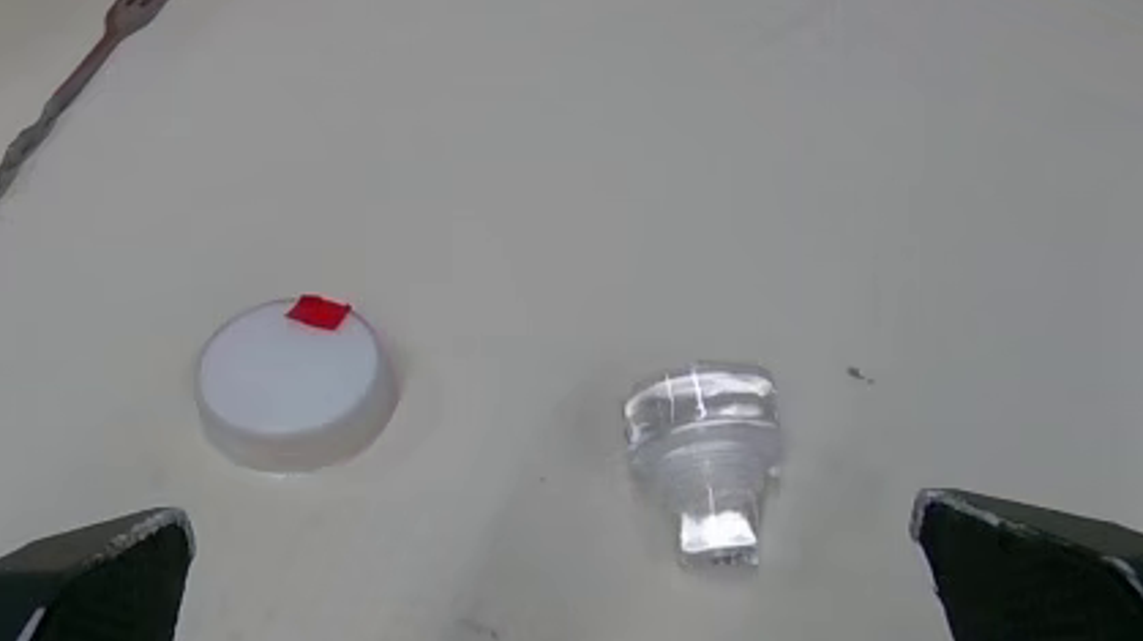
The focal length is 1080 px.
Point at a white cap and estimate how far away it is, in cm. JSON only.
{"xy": [295, 380], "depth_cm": 20.9}
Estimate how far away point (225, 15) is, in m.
0.32
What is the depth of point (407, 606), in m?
0.18
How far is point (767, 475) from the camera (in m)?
0.19
